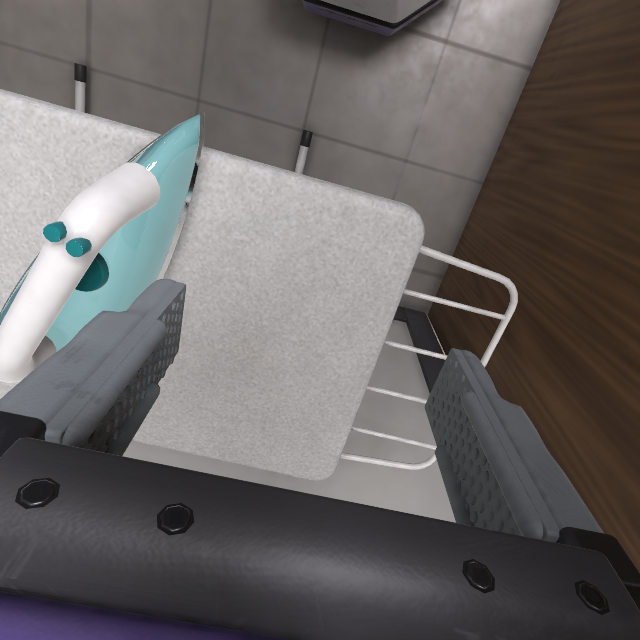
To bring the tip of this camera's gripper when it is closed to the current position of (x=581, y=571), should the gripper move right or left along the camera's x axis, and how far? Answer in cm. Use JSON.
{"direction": "right", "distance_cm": 4.3}

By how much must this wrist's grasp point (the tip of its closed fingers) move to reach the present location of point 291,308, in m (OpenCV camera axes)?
(-0.028, -0.023, 0.301)

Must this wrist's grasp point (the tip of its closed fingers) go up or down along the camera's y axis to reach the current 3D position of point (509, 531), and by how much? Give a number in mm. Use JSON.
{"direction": "down", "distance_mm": 37}

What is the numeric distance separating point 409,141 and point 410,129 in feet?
0.101

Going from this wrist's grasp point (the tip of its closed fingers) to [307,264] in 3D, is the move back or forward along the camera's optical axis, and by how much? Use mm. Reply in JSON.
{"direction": "forward", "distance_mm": 278}

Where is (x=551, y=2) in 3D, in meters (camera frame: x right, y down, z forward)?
(0.570, -0.781, 1.034)

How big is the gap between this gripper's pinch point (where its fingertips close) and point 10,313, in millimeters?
274

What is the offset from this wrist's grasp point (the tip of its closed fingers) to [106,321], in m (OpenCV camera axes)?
(-0.053, -0.010, -0.044)

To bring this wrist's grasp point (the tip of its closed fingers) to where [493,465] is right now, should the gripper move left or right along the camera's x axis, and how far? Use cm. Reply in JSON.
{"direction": "right", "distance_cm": 4.5}

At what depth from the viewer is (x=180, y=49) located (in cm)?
110.5

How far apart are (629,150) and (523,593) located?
812 millimetres

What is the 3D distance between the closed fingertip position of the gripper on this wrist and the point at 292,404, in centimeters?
37.0

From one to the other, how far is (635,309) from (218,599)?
68.4cm

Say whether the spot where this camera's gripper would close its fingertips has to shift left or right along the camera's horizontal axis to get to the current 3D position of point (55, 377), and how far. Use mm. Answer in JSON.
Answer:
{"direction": "left", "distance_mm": 52}

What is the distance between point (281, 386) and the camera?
499 mm

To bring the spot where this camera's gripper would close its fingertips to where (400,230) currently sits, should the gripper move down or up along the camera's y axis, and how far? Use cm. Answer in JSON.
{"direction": "up", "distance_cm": 9.9}

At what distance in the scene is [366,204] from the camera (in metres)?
0.404

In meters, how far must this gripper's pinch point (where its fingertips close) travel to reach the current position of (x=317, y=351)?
0.324

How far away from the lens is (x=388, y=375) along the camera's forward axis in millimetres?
1009

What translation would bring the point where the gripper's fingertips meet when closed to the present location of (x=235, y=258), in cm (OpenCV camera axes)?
(-8.4, -7.4, 27.8)
